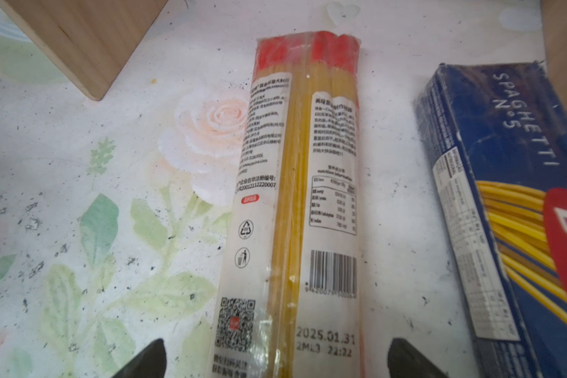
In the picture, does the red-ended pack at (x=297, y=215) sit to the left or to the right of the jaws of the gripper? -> Right.
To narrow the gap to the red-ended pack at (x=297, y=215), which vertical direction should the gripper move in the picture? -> Up.
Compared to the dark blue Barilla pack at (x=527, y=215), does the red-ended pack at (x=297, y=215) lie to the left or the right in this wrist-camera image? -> Left.
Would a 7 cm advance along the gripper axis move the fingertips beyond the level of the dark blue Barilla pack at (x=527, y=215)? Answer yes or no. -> Yes.
